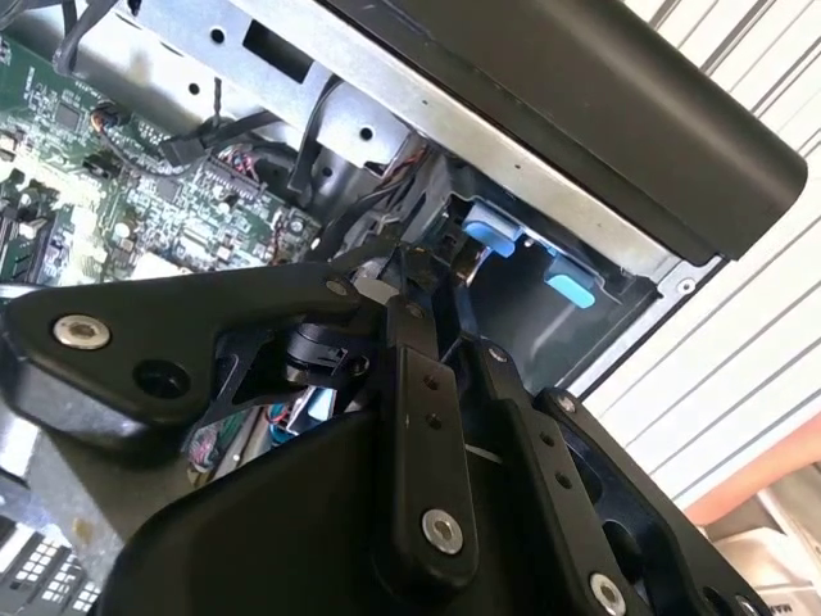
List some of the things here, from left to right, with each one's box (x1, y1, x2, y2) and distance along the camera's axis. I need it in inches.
1. green circuit board: [0, 37, 318, 285], 11.5 in
2. black cable: [96, 127, 198, 178], 10.8 in
3. black cable: [201, 110, 281, 149], 10.0 in
4. black cable: [244, 141, 295, 169], 10.5 in
5. black cable: [287, 76, 343, 194], 7.7 in
6. blue plastic latch: [463, 204, 522, 258], 5.8 in
7. blue plastic latch: [544, 252, 595, 309], 6.0 in

